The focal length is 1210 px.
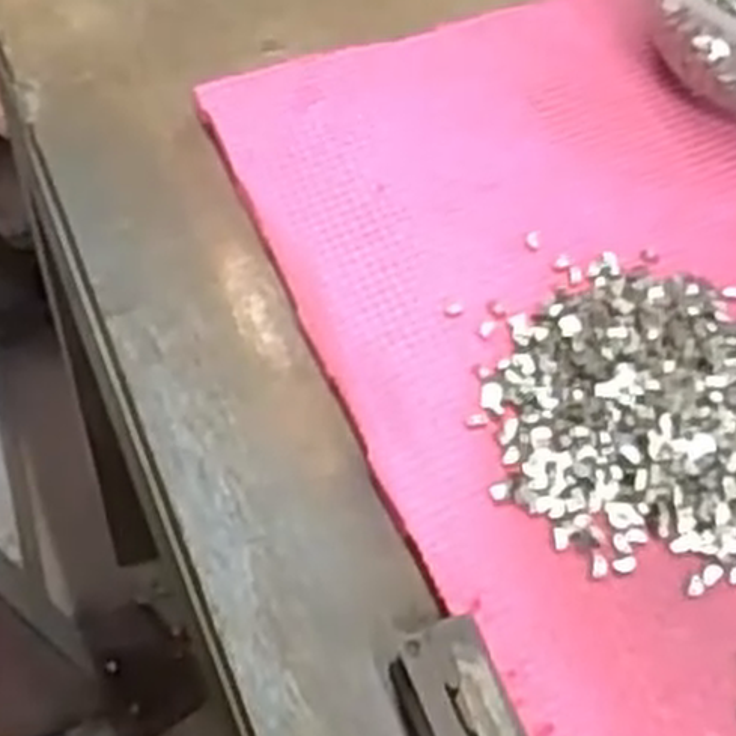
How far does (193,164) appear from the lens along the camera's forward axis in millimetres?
427

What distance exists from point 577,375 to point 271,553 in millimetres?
106

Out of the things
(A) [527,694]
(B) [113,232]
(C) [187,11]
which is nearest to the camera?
(A) [527,694]

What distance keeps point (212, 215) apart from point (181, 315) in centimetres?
3.8

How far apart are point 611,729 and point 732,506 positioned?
0.243ft

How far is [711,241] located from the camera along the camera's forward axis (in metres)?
0.41

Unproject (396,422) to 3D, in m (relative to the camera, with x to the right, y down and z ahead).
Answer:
(0.009, 0.016, 0.374)

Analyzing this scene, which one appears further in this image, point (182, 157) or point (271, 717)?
point (182, 157)

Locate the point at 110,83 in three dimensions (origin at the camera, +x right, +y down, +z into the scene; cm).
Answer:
(-9.5, -10.5, 43.8)

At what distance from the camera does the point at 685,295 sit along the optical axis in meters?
0.39

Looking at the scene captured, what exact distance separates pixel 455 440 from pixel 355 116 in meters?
0.13

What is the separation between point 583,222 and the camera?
0.41 metres

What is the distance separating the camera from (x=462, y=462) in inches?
14.46

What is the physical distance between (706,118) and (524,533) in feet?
0.60

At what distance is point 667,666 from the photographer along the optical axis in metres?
0.34

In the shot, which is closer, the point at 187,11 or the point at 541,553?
the point at 541,553

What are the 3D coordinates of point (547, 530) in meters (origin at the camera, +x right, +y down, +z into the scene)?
(0.052, 0.046, 0.358)

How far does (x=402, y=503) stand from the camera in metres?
0.36

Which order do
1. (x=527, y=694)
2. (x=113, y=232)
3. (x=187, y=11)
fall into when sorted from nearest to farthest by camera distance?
(x=527, y=694) < (x=113, y=232) < (x=187, y=11)

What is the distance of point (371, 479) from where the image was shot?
374mm

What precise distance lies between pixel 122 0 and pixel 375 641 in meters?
0.26

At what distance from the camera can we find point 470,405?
1.232ft

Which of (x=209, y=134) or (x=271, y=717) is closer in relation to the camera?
(x=271, y=717)
